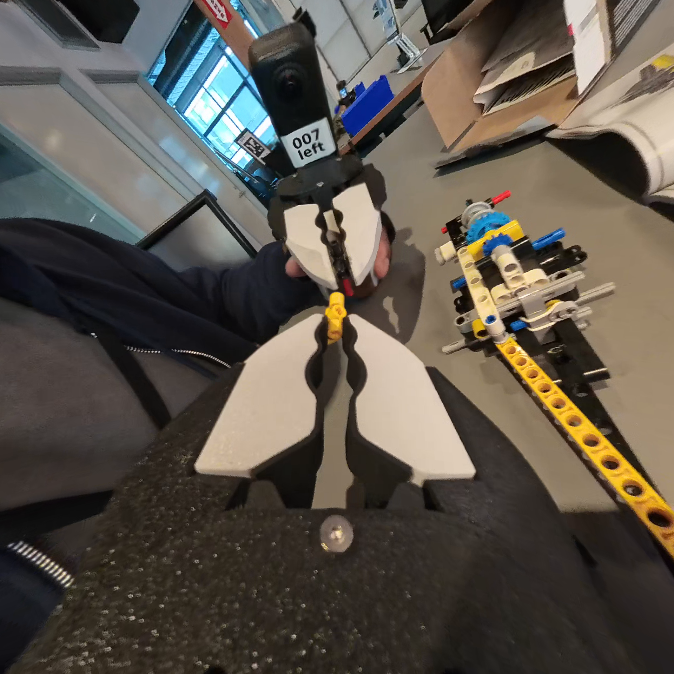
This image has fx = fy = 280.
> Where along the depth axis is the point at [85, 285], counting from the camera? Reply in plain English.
The scene depth at the point at [85, 285] is 26.9 centimetres.
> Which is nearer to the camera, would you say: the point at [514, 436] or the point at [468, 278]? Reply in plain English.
The point at [514, 436] and the point at [468, 278] differ in depth, and the closer of them is the point at [514, 436].
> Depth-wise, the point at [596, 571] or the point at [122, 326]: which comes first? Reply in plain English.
Comparing how far the point at [596, 571] and the point at [122, 326] are from the camera, the nearer is the point at [596, 571].
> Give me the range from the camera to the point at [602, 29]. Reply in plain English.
The point at [602, 29] is at a depth of 23.6 centimetres.
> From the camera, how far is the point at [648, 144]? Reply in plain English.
The point at [648, 144] is at a depth of 14.3 centimetres.
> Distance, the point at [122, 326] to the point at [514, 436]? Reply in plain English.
As the crow flies, the point at [122, 326] to the point at [514, 436] is 31.8 centimetres.
